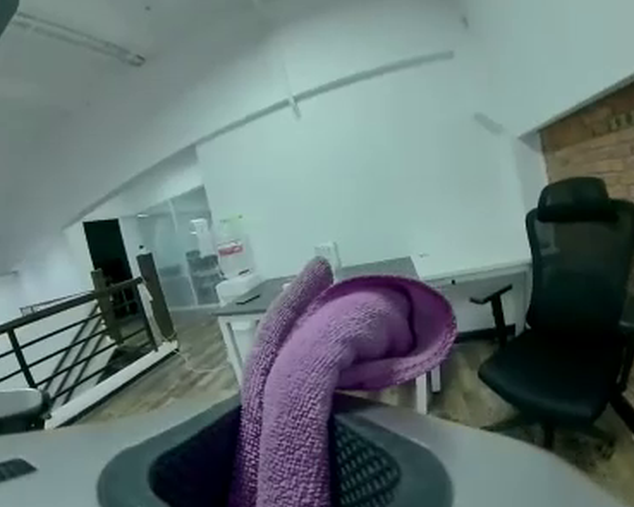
Find the depth of pixel (71, 291). [metres] Just the number.
Answer: 3.27
Straight-line distance, pixel (299, 248) to the cloth at pixel (308, 421)? [metres] Just the number.
Answer: 2.00
